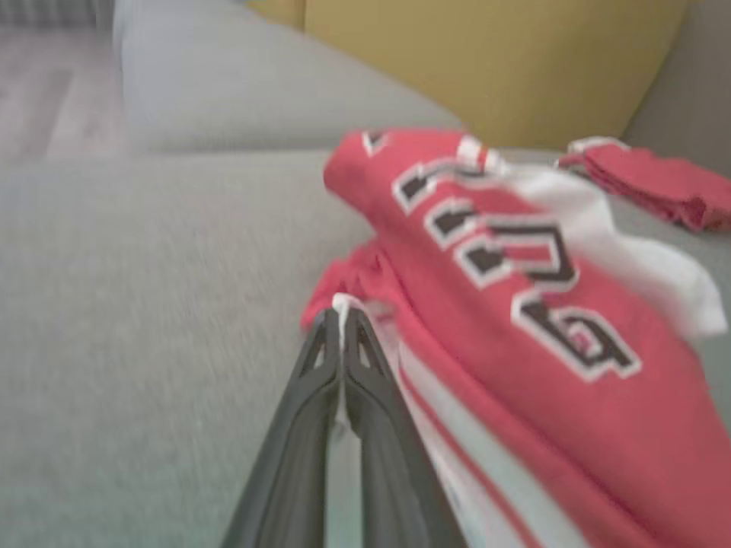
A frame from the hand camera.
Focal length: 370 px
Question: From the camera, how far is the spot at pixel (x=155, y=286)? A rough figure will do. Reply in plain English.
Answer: The depth of the spot at pixel (x=155, y=286) is 0.17 m.

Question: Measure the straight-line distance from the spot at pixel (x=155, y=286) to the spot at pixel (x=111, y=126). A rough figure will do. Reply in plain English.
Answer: In the real scene, the spot at pixel (x=155, y=286) and the spot at pixel (x=111, y=126) are separated by 1.43 m, point to point.

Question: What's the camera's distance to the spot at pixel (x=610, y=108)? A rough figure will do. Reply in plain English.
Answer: In camera coordinates, the spot at pixel (x=610, y=108) has a depth of 0.73 m.

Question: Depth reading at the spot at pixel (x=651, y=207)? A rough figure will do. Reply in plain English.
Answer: The spot at pixel (x=651, y=207) sits 0.38 m from the camera.

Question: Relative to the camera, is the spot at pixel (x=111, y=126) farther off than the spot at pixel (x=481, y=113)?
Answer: Yes.

